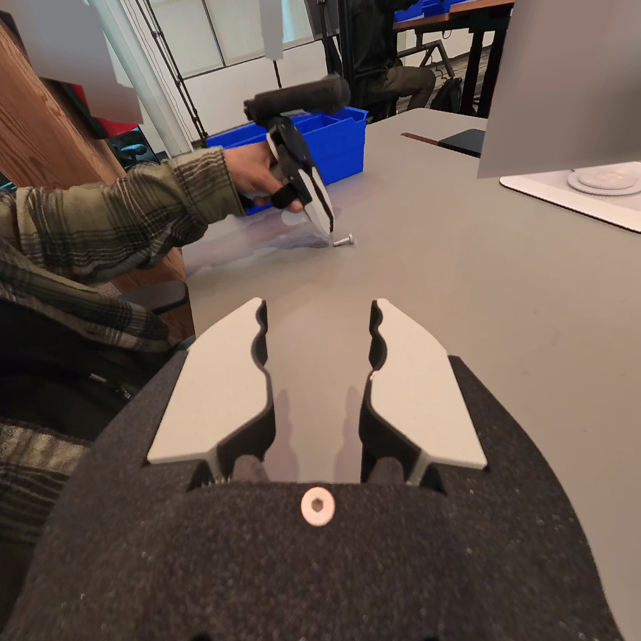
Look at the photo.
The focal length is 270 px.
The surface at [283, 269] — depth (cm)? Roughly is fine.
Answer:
Around 39 cm.
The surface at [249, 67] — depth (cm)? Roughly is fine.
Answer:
Around 399 cm.
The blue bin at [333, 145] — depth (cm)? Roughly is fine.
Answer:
Around 50 cm.
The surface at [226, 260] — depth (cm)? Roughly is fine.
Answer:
Around 44 cm.
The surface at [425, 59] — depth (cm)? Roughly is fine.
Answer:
Around 368 cm.
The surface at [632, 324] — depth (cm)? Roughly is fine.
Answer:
Around 24 cm.
